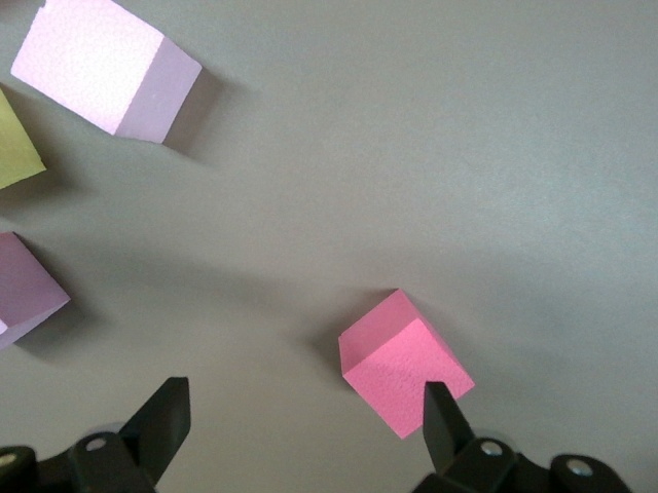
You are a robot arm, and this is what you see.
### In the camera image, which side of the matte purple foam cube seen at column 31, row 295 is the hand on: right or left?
right

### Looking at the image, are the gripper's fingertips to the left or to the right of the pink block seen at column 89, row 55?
right

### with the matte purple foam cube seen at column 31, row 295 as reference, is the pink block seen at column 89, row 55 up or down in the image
up

